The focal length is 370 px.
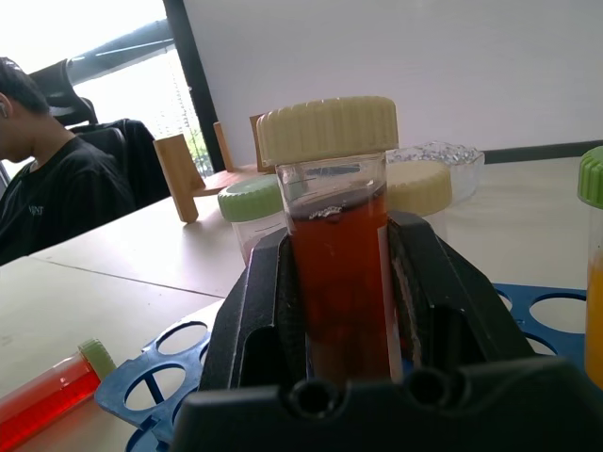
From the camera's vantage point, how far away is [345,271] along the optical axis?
0.276 feet

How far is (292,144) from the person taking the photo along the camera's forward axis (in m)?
0.075

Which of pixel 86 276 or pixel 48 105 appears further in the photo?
pixel 48 105

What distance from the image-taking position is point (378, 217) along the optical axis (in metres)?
0.083

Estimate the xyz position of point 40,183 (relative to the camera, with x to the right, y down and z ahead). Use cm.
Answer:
(-62.9, -10.3, 90.7)

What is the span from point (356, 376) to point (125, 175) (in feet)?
3.372

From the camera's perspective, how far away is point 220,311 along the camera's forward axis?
7.1 centimetres

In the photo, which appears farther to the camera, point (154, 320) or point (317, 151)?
point (154, 320)

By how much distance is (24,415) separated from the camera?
8.28 inches

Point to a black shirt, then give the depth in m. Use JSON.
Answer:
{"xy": [57, 194], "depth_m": 0.880}

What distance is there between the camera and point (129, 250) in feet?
1.658

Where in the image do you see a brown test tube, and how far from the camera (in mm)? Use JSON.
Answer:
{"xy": [341, 273], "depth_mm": 84}

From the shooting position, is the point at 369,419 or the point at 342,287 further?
the point at 342,287

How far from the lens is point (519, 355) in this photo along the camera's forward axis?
6.4cm

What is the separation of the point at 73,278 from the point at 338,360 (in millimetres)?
462

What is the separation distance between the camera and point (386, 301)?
0.089 m

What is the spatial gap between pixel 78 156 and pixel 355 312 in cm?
99.0

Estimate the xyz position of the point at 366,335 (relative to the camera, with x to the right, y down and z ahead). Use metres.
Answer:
(0.017, 0.027, 0.089)
